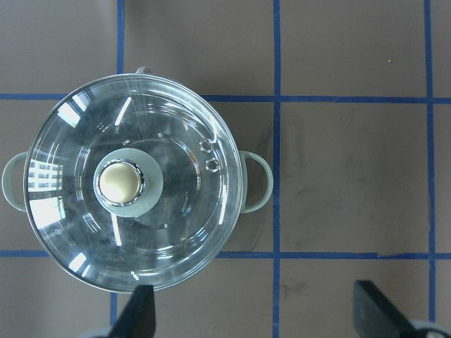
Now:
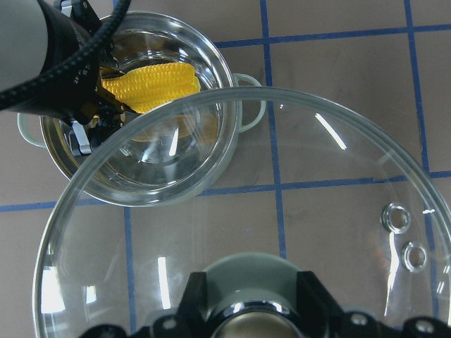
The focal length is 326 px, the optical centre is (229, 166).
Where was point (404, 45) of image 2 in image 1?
[422, 116]
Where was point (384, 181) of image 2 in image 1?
[389, 257]
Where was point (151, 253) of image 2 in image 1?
hidden
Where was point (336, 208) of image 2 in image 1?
[335, 284]
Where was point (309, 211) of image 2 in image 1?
[307, 285]
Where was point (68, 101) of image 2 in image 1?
moved
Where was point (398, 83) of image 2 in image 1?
[412, 156]
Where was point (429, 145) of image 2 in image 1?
[438, 224]
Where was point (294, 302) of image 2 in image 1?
moved
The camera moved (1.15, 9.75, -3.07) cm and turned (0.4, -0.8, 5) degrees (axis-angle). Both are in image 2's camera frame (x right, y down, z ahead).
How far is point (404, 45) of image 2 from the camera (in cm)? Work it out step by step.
Same point in image 1: (422, 116)
Lens distortion: small
Without the rotation = (422, 116) rotated by (-0.4, 0.8, -5) degrees = (423, 101)
Disparity in y = 101 - 45 = 56 px
Pixels from centre = 101 - 166 = -65 px
Depth = (focal length × move down - pixels from centre × move ahead) / disparity = (326 × 9.75 - (-65) × (-3.07)) / 56 = (3178.5 - 199.55) / 56 = 2978.95 / 56 = 53.2 cm
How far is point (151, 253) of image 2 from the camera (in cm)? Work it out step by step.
Same point in image 1: hidden, so can't triangulate
Depth ≈ 49.4 cm
